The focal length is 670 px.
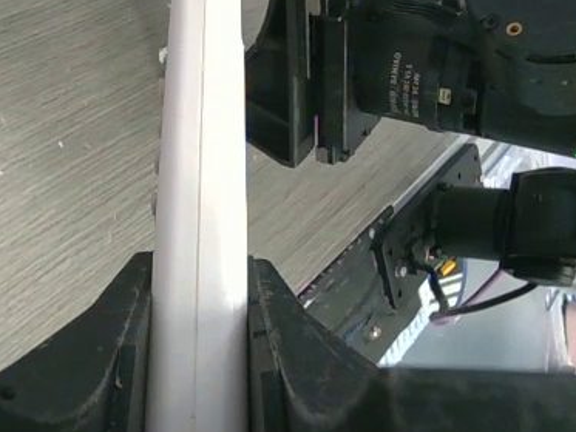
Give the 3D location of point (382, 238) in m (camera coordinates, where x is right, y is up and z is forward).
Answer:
(0.073, -0.017, 0.547)

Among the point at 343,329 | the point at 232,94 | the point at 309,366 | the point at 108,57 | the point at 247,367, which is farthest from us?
the point at 343,329

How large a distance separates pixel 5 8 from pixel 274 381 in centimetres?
25.9

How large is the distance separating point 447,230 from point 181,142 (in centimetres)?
49.4

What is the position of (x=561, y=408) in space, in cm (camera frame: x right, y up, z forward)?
(1.4, -1.0, 3.6)

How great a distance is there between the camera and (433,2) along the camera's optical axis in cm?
28.9

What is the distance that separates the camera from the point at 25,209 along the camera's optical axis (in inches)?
11.71

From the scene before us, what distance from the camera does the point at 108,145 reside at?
333mm

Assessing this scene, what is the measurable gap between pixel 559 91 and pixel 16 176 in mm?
223

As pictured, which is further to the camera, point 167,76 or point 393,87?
point 393,87

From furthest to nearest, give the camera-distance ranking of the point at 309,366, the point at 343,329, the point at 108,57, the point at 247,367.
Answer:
the point at 343,329, the point at 108,57, the point at 247,367, the point at 309,366

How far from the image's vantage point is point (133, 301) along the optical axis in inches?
4.29

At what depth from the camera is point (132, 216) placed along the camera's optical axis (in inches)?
13.73

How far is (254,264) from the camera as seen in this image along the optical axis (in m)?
0.133

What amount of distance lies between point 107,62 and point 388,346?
0.354 metres

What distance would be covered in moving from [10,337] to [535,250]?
39.0 cm

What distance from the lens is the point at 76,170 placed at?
1.046ft

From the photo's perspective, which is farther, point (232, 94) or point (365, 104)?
point (365, 104)

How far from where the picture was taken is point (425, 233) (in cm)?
59.5

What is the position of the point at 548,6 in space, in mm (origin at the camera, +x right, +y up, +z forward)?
(75, 61, 202)

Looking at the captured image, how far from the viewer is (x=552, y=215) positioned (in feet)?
1.720

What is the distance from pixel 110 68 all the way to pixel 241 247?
9.53 inches

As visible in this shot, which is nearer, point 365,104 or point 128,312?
point 128,312
